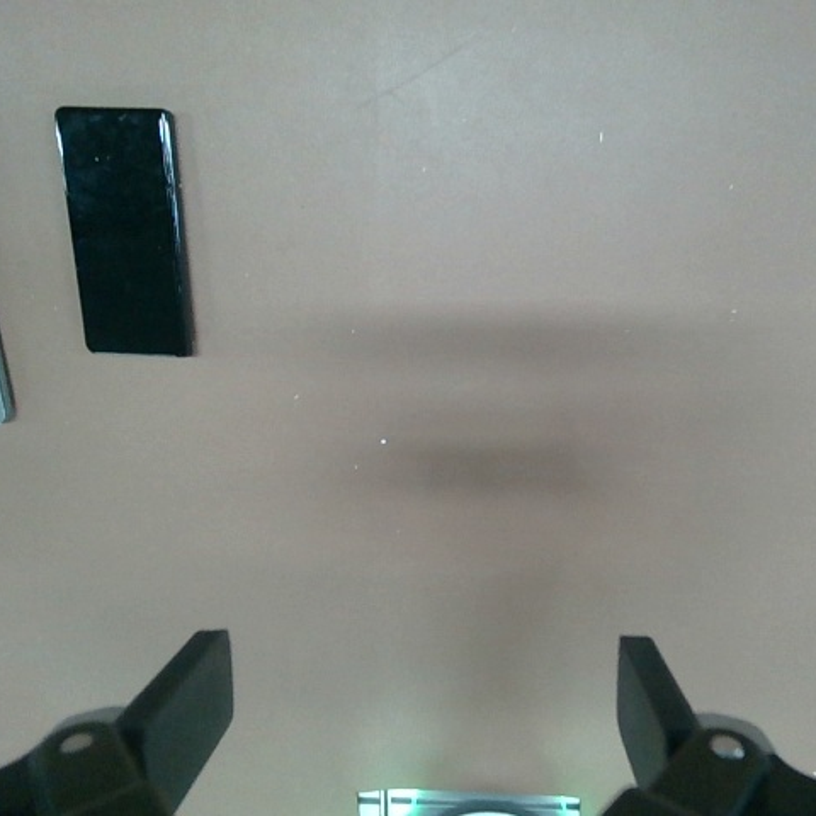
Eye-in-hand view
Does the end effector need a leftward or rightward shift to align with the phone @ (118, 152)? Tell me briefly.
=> From what I can see, left.
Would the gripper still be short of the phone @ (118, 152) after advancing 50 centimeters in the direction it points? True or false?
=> false
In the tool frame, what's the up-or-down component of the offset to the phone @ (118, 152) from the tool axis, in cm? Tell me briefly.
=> Looks like 19.4 centimeters up.
